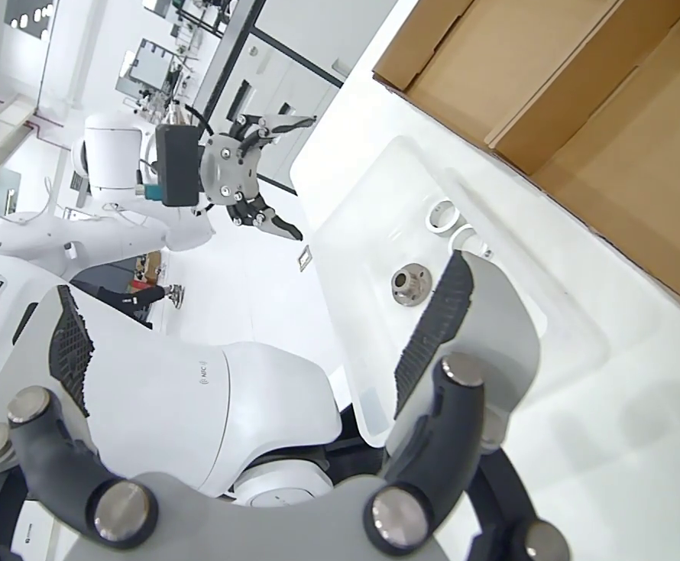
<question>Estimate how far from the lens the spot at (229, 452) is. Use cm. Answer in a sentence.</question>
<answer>From the viewpoint of this photo, the spot at (229, 452) is 47.1 cm away.</answer>
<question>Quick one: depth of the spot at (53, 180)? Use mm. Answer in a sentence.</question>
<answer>The distance from the camera to the spot at (53, 180) is 4959 mm.</answer>
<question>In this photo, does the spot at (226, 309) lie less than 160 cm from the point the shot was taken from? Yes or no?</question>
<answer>No.</answer>
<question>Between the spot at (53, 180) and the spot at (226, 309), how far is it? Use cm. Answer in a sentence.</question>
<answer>The distance from the spot at (226, 309) to the spot at (53, 180) is 440.1 cm.</answer>
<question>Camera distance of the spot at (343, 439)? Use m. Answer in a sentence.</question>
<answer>Looking through the camera, the spot at (343, 439) is about 0.583 m away.</answer>
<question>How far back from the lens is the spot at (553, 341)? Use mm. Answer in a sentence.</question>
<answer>From the lens, the spot at (553, 341) is about 357 mm away.</answer>
